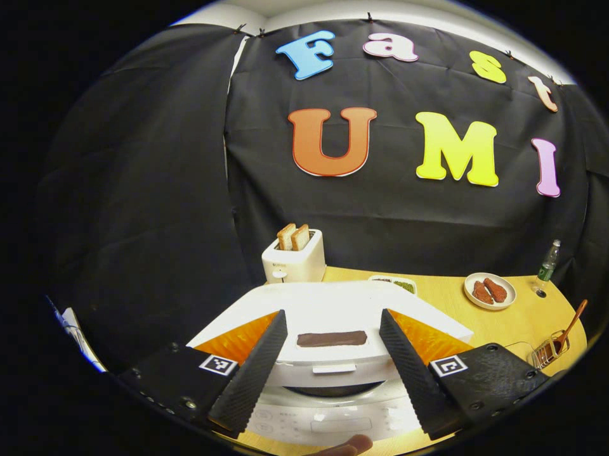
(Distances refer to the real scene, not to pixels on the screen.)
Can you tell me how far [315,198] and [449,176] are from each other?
0.497m

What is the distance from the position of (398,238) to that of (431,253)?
15.0 cm

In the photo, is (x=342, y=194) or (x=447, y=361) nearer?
(x=447, y=361)

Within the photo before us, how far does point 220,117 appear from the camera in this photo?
62.1 cm

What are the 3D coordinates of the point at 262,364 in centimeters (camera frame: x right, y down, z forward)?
(-2.8, 8.4, 8.5)

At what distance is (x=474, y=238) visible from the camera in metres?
0.564

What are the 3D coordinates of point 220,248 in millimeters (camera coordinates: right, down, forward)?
(-340, 90, 758)

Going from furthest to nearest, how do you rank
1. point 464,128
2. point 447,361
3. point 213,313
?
1. point 213,313
2. point 464,128
3. point 447,361

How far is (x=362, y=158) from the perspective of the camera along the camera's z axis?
63.7 cm

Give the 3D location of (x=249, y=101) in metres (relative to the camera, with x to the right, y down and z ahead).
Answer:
(-0.248, -0.566, 0.633)

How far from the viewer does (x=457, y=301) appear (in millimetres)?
418

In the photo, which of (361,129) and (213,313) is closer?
(361,129)

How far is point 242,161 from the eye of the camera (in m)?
0.712

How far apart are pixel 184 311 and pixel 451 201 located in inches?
44.50

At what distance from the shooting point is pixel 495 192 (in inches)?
19.07

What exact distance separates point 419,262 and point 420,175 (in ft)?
1.243

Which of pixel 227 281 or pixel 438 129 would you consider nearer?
pixel 438 129

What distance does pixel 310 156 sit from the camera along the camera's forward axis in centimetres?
68.0

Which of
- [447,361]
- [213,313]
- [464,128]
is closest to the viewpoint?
[447,361]

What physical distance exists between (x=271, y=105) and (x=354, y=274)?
778 millimetres

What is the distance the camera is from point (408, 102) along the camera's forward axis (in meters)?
0.518

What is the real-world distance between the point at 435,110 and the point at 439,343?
2.617 ft

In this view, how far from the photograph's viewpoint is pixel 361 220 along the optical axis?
69.6cm
